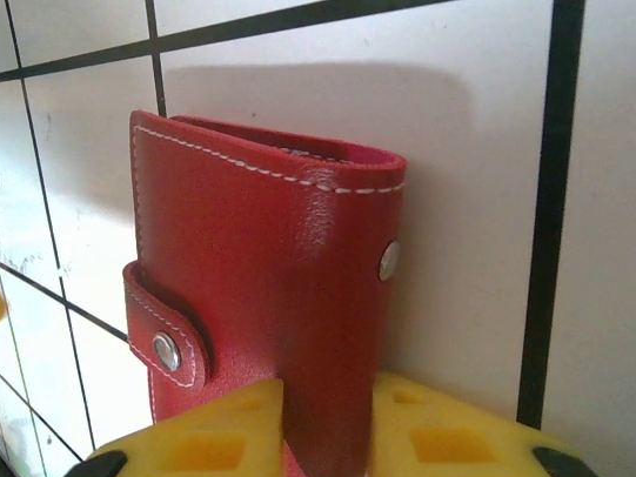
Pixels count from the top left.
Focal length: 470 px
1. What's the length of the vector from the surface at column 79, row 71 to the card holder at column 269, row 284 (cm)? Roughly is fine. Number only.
12
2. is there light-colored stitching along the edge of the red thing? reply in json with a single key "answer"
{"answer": "yes"}
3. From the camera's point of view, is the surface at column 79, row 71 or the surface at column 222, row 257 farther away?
surface at column 79, row 71
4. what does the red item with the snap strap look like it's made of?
it looks like it's made of leather or faux leather.
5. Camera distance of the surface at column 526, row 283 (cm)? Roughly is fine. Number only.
7
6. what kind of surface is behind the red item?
white tiles with black lines
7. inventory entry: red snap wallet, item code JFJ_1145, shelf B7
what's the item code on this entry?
the item code is JFJ_1145.
